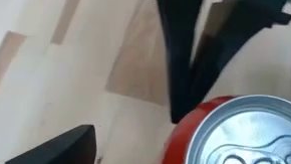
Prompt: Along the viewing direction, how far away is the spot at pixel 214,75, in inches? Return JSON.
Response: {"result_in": 6.5}

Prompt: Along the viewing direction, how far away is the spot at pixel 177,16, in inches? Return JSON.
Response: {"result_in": 6.0}

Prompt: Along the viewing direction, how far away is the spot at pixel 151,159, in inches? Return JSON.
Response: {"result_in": 8.7}

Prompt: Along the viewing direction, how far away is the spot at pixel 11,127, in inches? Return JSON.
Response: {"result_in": 9.2}

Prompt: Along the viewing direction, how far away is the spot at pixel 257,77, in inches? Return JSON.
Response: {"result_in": 9.4}

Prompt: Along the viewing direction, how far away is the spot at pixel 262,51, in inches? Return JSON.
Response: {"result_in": 9.7}

